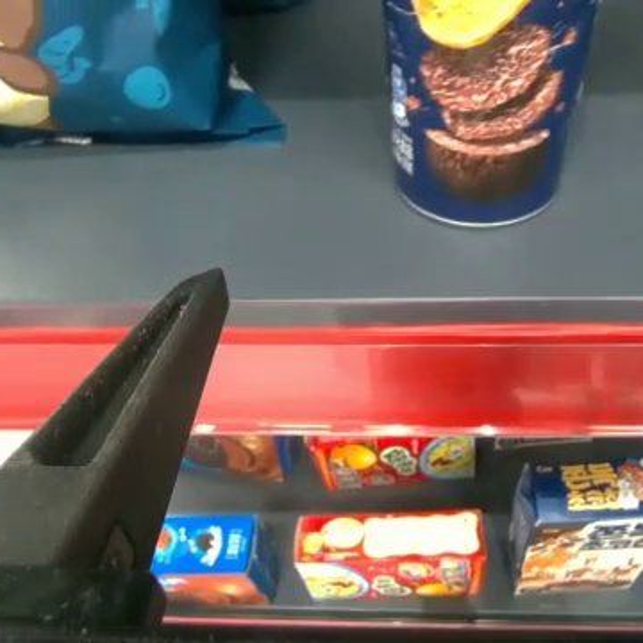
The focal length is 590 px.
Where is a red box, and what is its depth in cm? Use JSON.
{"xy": [368, 554], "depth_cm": 45.3}
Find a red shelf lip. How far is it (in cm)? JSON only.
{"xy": [425, 377], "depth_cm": 19.6}
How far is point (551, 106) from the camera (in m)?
0.18
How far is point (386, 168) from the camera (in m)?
0.24
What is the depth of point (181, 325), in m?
0.10
